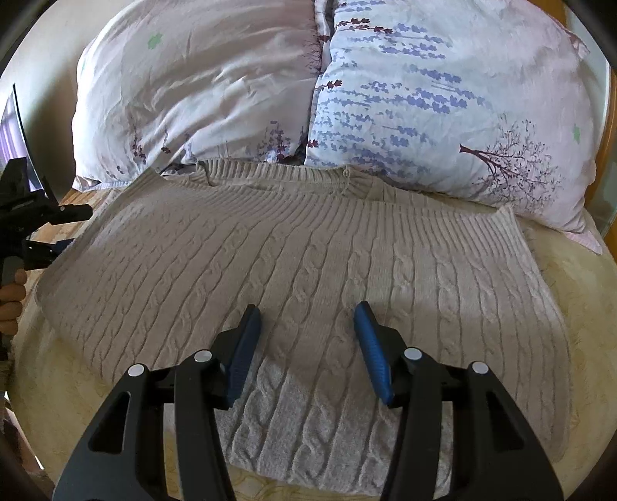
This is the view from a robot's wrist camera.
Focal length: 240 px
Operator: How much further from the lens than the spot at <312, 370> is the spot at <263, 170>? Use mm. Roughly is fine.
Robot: 144
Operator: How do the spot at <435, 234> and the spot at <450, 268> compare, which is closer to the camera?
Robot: spot at <450, 268>
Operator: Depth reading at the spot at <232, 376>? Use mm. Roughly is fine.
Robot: 70
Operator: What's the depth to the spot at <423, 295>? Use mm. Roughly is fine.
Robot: 124
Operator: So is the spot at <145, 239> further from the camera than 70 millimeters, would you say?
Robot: yes
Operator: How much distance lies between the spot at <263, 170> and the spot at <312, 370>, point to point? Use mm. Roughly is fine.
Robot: 207
